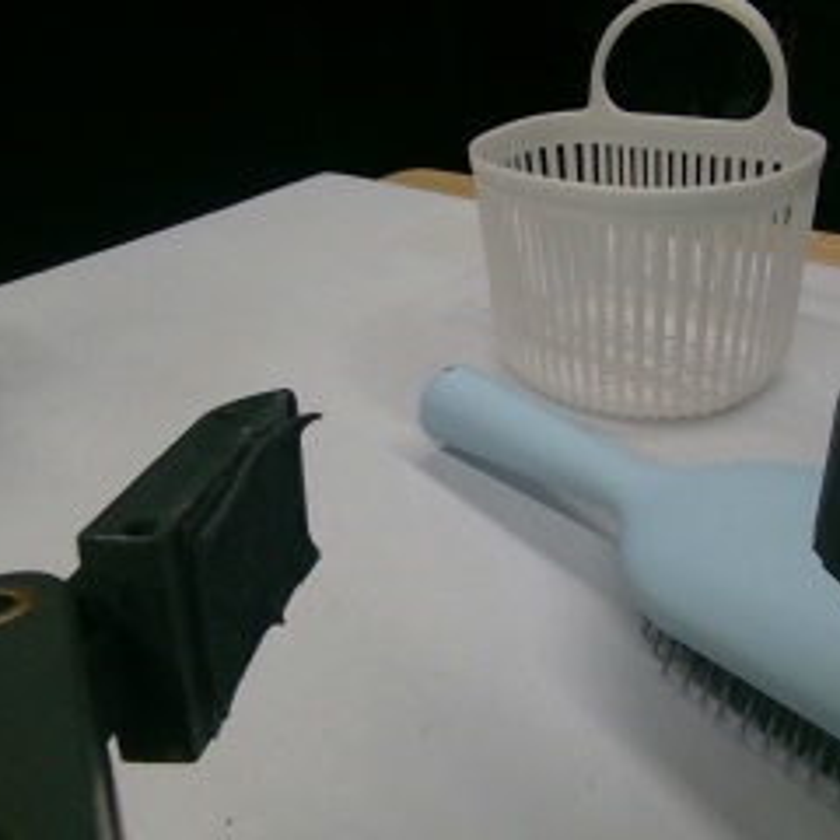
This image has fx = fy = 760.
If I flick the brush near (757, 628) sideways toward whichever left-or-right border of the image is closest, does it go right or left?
right
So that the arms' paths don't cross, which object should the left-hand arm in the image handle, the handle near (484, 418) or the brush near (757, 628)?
the handle
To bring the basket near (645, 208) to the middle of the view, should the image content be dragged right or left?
left
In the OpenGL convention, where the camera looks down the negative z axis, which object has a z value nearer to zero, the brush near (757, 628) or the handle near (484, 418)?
the brush
